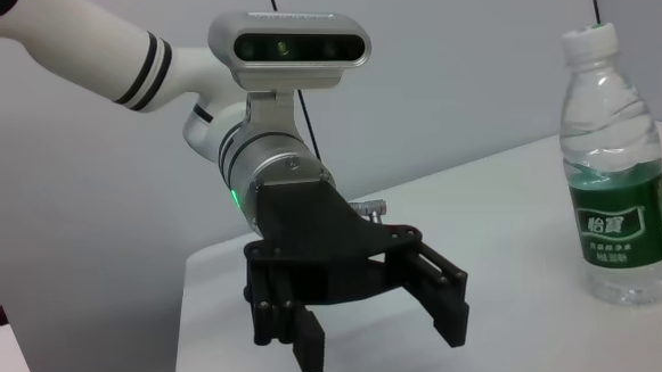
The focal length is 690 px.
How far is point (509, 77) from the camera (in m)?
0.904
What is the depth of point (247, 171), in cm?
43.2
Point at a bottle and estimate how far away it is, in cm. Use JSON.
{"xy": [616, 190], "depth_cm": 42.3}
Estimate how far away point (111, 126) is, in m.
0.811
